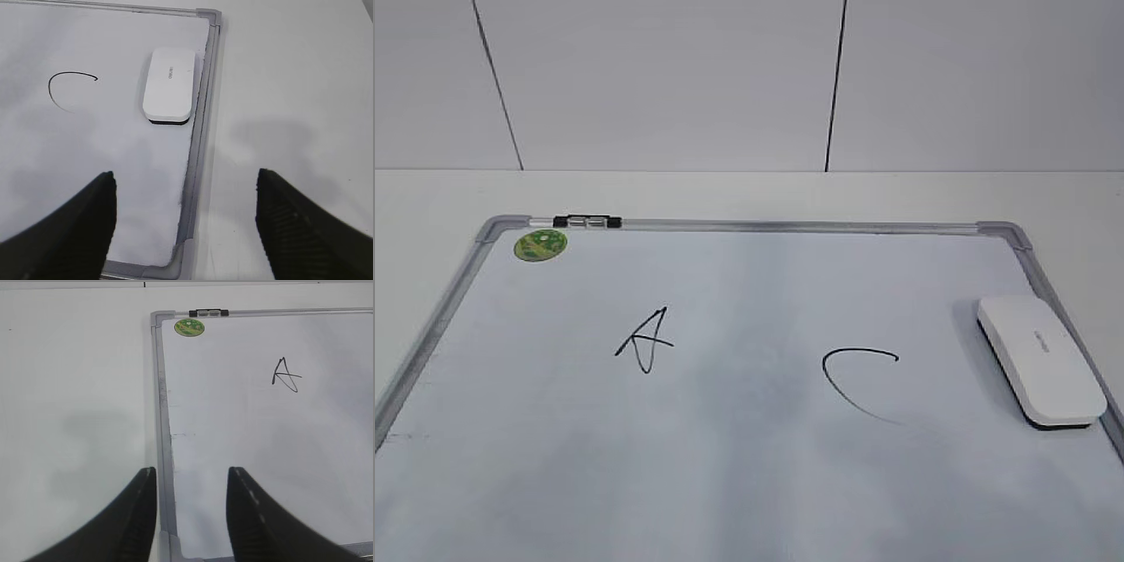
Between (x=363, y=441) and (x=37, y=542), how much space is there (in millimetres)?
401

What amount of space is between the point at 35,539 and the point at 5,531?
0.035m

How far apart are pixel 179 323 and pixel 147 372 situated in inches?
5.45

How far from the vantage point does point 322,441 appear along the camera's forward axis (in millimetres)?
377

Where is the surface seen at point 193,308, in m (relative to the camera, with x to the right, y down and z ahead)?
(0.015, -0.207, 0.577)

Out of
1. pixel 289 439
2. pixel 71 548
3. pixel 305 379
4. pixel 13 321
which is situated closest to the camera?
pixel 71 548

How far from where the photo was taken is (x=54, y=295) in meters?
0.602

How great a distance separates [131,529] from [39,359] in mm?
473

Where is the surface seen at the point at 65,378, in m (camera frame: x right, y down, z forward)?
(-0.188, -0.053, 0.447)

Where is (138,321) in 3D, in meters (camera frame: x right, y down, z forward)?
(-0.091, -0.172, 0.547)

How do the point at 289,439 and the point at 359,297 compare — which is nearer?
the point at 289,439

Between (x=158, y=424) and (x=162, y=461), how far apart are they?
59 mm

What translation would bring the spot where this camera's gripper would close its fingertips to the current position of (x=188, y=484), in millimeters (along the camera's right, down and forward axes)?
(0, 52, 214)

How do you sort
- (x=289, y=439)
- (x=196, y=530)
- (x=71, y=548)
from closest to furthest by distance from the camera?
(x=71, y=548) < (x=196, y=530) < (x=289, y=439)

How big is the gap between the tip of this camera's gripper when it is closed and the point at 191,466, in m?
0.232

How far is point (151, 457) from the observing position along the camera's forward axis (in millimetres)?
358

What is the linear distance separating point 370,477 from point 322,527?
0.094 metres

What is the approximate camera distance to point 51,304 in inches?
22.90

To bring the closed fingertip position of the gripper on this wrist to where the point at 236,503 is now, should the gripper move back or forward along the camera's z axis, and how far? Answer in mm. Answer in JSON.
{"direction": "back", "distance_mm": 20}

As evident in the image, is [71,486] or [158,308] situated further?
[158,308]

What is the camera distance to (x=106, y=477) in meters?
0.339

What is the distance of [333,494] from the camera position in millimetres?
328

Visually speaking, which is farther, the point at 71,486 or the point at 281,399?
the point at 281,399

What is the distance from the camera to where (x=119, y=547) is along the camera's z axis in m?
0.066

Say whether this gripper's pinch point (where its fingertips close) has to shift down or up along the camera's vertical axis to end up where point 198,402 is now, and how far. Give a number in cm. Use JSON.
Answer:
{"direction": "up", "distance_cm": 4.6}

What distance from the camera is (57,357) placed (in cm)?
47.8

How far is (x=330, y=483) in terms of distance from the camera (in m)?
0.338
